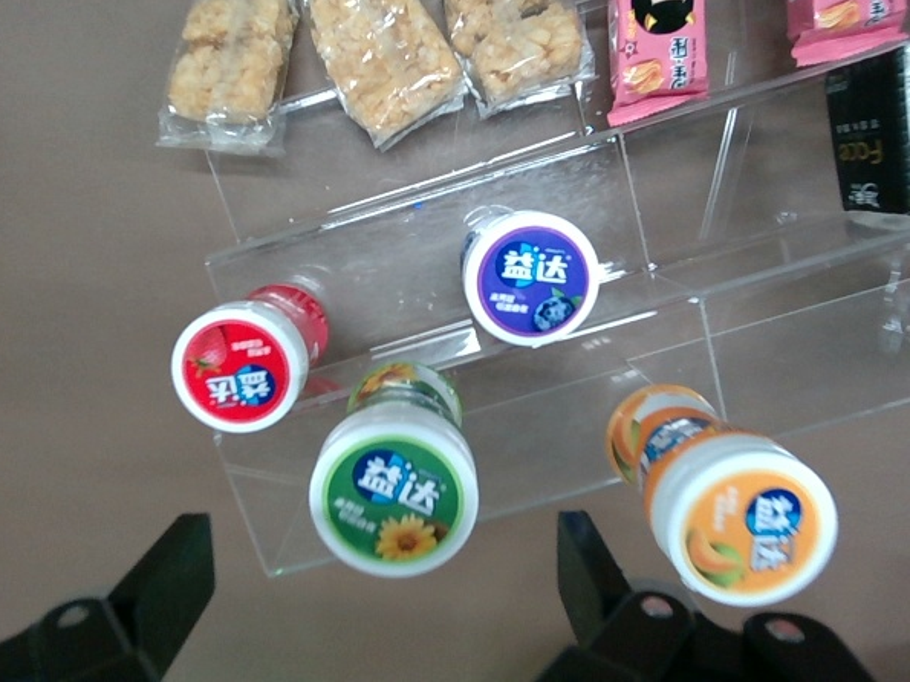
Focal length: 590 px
Input: At which pixel can you see the green gum, and how far away, in mm?
Output: (392, 491), 187 millimetres
